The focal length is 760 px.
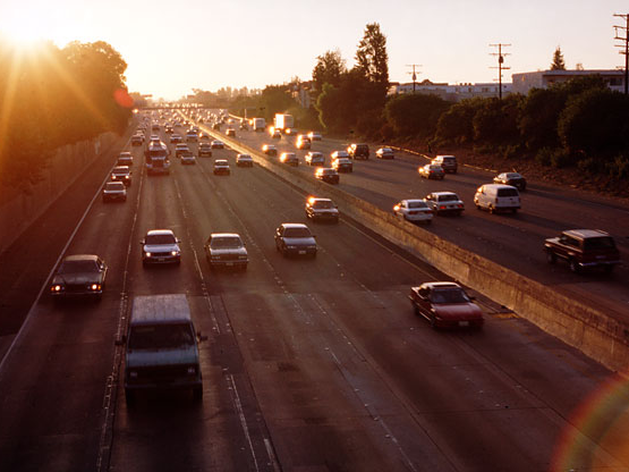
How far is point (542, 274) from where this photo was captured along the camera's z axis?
32.0 meters

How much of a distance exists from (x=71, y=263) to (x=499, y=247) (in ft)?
67.1

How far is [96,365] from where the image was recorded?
69.9ft

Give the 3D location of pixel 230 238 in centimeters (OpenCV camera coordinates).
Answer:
(-396, 13, 3586)

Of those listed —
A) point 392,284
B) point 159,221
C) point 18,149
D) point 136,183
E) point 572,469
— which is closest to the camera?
point 572,469

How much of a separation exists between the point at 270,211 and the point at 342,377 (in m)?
34.3

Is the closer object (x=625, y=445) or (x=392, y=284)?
(x=625, y=445)

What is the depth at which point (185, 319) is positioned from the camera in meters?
18.5

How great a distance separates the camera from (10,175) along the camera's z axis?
131 ft

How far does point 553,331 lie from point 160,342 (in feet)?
42.2

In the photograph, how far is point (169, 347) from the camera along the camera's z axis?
58.9 ft

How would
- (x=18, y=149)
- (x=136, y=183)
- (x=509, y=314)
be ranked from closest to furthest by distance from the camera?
(x=509, y=314)
(x=18, y=149)
(x=136, y=183)

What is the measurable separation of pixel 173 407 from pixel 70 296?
40.0 feet

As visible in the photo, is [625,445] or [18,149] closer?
[625,445]

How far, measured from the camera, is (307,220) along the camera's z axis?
49766 mm

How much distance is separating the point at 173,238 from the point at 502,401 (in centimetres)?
2155

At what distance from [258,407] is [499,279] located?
542 inches

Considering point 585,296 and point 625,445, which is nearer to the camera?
point 625,445

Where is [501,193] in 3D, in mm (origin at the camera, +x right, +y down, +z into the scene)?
(12214, -2775, 49278)

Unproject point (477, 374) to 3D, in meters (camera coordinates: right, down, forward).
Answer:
(4.44, 3.78, 20.53)

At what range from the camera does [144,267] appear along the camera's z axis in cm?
3522

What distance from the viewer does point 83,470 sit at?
1442 centimetres

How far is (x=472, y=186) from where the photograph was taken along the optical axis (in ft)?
214
